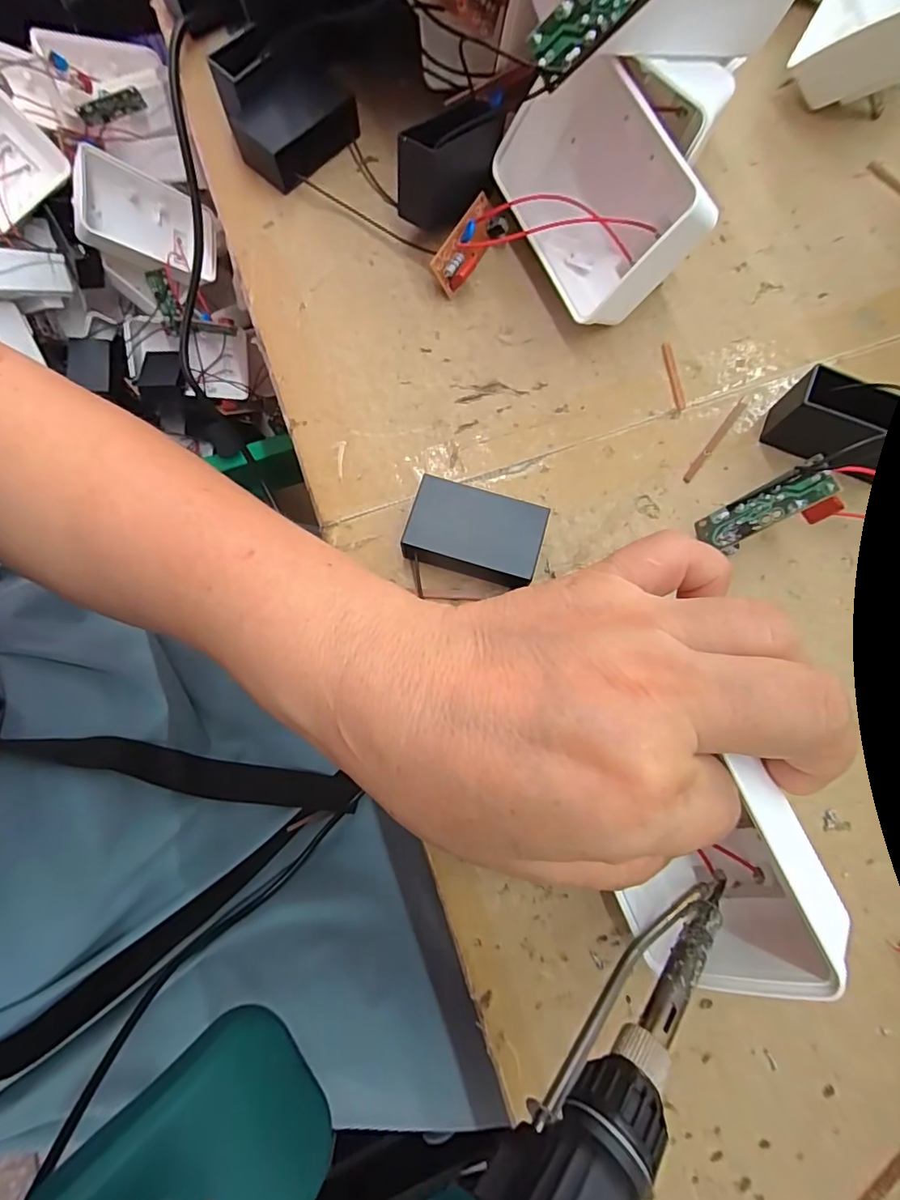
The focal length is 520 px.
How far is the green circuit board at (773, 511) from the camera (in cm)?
18.7
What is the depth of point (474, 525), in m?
0.18
